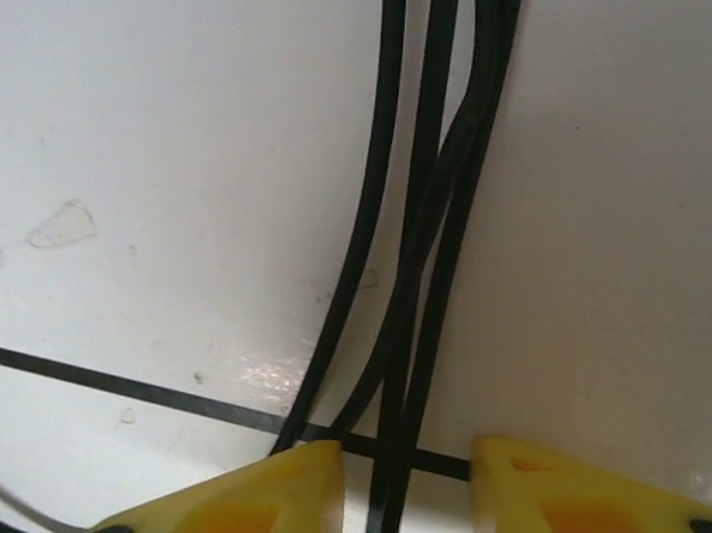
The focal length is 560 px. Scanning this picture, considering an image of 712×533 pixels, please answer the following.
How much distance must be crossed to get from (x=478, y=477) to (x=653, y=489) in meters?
0.025

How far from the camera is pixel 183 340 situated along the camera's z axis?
0.104 metres

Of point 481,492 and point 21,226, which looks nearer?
point 481,492

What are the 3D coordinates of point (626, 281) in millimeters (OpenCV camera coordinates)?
(40, 2, 79)

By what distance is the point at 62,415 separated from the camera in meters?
0.117

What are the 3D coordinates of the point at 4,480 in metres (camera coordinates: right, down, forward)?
(-0.077, 0.047, 0.127)

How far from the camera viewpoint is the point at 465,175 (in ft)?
0.268

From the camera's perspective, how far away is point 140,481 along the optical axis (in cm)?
11.5

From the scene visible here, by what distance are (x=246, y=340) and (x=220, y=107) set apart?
4.0 cm

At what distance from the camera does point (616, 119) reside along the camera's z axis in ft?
0.245

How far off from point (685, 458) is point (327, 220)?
6.7 cm

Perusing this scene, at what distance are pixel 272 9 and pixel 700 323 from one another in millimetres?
79

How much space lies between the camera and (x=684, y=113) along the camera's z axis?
0.072 meters

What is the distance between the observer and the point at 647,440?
8.4 centimetres

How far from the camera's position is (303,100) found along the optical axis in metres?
0.087

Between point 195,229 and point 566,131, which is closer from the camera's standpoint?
point 566,131

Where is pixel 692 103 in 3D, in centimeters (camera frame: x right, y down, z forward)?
(4.5, -2.2, 7.1)

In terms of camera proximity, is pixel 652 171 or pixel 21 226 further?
pixel 21 226

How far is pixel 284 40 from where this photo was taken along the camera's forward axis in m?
0.086

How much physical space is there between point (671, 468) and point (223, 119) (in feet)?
0.297
